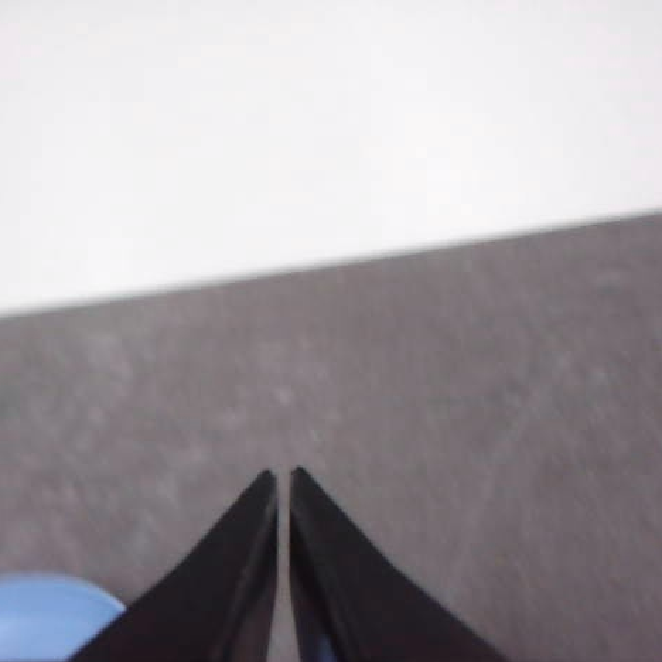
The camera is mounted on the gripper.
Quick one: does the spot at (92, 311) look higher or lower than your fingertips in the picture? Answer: The spot at (92, 311) is higher in the picture.
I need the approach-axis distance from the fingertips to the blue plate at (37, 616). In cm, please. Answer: Along the gripper's pointing direction, the blue plate at (37, 616) lies ahead of the fingertips by 15.5 cm.
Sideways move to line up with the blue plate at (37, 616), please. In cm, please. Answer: Lining my fingers up with the blue plate at (37, 616) takes a sideways move of 12.7 cm left.
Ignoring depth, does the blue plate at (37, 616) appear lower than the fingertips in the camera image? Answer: Yes.
